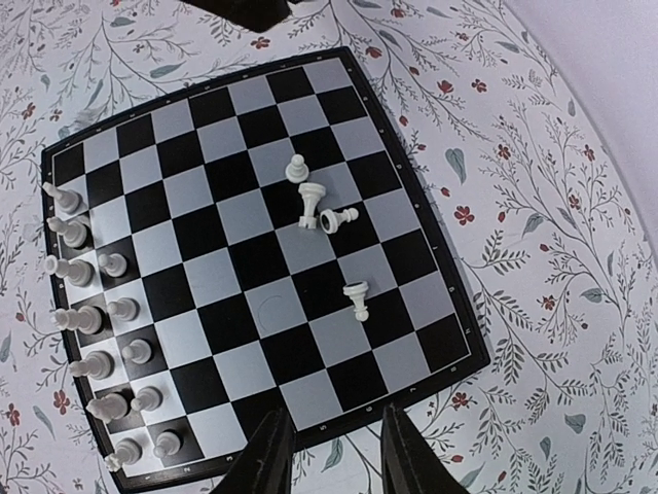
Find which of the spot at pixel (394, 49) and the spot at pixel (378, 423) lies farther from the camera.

The spot at pixel (394, 49)

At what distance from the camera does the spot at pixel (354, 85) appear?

10.3 inches

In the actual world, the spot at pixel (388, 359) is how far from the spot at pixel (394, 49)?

10.7 inches

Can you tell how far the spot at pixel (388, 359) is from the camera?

8.5 inches

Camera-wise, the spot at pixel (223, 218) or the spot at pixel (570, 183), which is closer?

The spot at pixel (223, 218)

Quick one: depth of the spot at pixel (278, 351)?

8.3 inches

